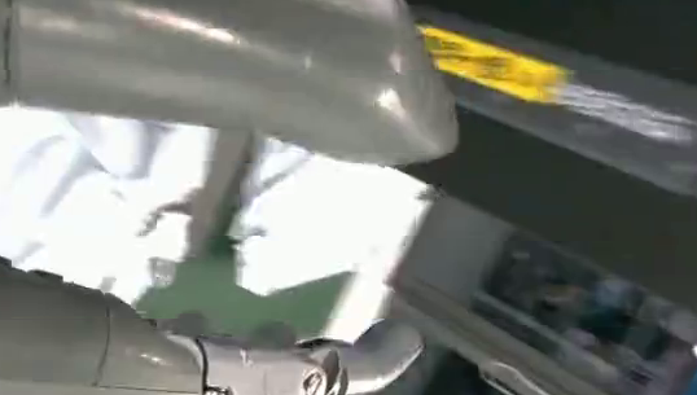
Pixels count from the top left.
Tell me if the point at <226, 162> is farther away than the point at <494, 180>. Yes or no?
yes
Compute the norm of the vector from the point at <494, 180> to the point at <623, 225>. Tell me briefly.
roughly 6.5 cm
Camera distance of the point at <461, 12>? Tell me briefly.
Somewhere near 33.6 cm.
